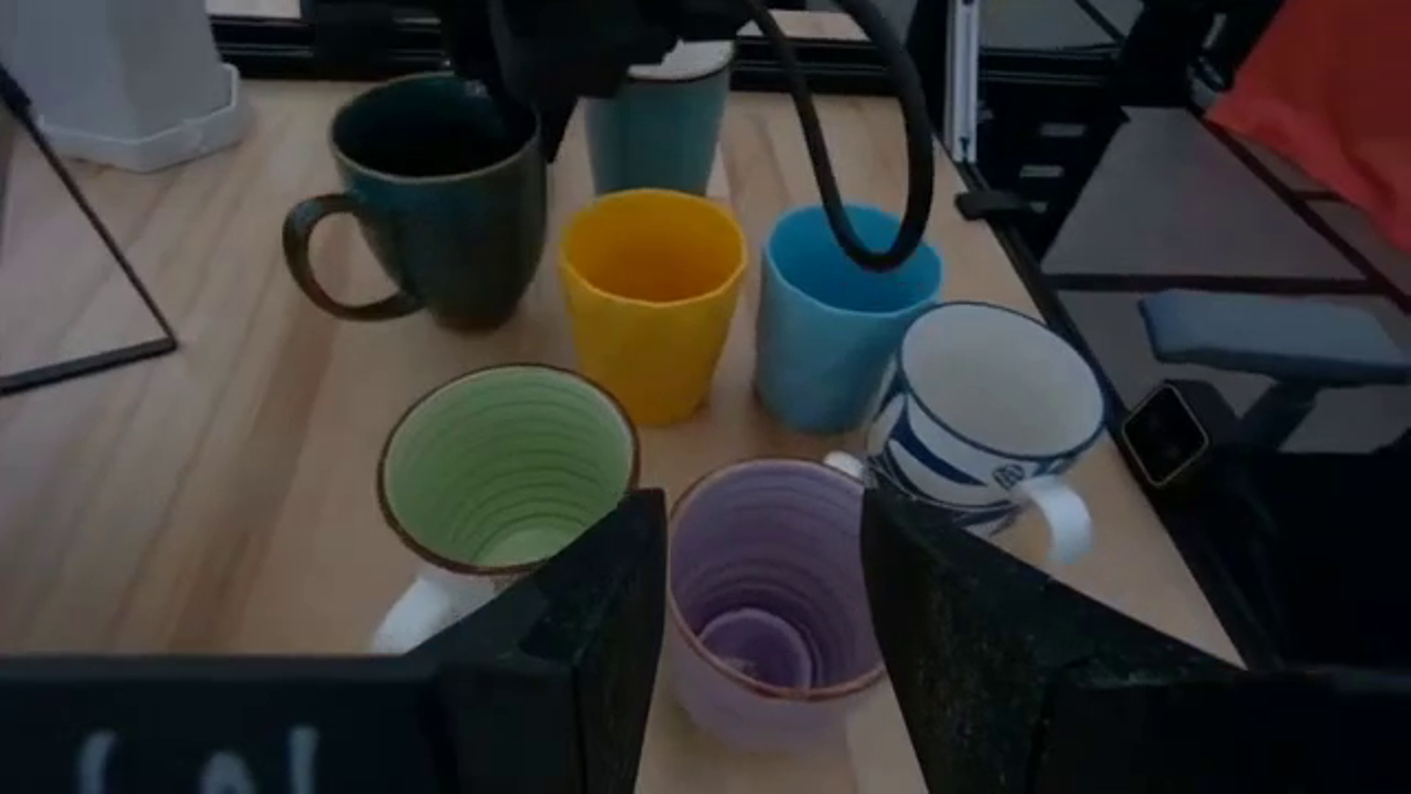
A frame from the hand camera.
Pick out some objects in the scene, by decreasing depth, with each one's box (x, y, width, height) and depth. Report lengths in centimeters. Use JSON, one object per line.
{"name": "red cloth", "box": [1210, 0, 201, 251], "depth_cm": 243.7}
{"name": "black metal frame", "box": [1204, 121, 207, 192], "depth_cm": 215.6}
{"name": "yellow cup", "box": [560, 190, 187, 233], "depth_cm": 37.9}
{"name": "light blue cup", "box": [756, 205, 185, 229], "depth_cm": 32.7}
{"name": "dark teal mug", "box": [282, 73, 265, 256], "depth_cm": 31.4}
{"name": "purple cup", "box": [668, 459, 216, 293], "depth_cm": 30.9}
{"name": "green mug", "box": [373, 364, 266, 289], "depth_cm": 27.9}
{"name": "blue and white mug", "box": [866, 302, 239, 260], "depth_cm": 27.2}

